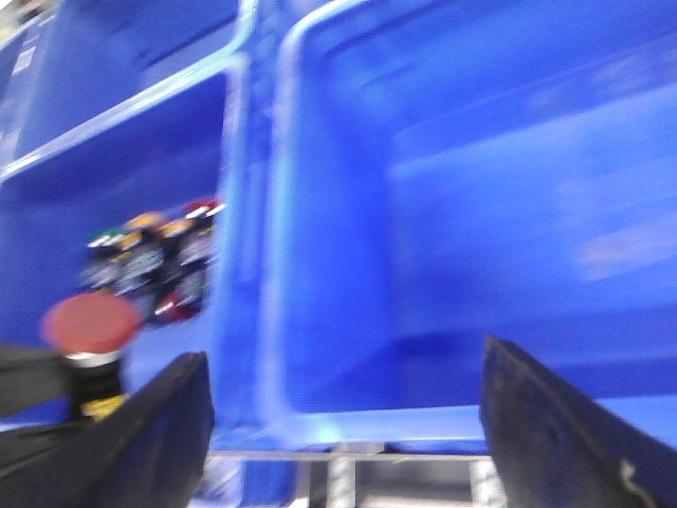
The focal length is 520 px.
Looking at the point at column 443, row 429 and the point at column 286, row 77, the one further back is the point at column 286, row 77.
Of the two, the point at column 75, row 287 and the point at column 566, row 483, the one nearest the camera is the point at column 566, row 483.
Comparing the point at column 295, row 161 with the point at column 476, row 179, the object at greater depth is the point at column 476, row 179.
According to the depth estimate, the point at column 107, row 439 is 0.079 metres from the camera.
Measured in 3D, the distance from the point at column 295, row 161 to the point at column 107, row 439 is 0.294 metres.
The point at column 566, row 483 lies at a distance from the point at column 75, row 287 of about 0.756 metres.
